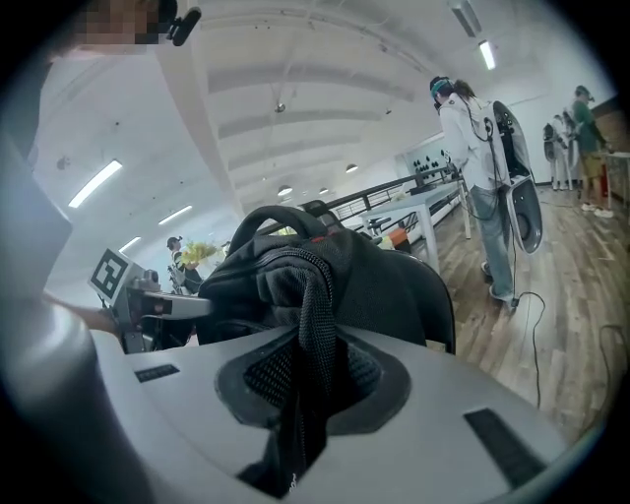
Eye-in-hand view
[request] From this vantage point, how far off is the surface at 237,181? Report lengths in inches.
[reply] Roughly 206.1in.
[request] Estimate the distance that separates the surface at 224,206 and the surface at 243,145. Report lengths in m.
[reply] Close to 2.617m.
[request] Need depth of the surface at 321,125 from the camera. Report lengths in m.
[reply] Roughly 4.042m from the viewpoint.
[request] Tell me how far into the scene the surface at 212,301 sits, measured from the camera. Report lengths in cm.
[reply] The surface at 212,301 sits about 17.3cm away.
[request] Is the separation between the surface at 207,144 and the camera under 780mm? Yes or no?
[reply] No.
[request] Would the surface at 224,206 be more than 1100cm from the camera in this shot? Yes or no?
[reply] No.
